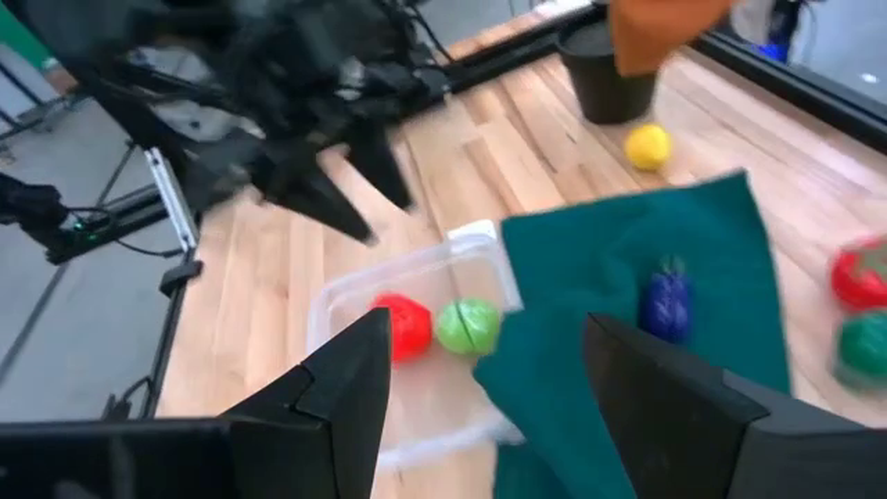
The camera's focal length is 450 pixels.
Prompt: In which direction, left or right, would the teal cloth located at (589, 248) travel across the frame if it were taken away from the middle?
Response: right

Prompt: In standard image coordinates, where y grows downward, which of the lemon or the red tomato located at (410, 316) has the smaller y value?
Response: the lemon

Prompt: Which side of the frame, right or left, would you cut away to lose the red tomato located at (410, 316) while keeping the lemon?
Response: left

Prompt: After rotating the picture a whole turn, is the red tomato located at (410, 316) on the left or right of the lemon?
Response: left

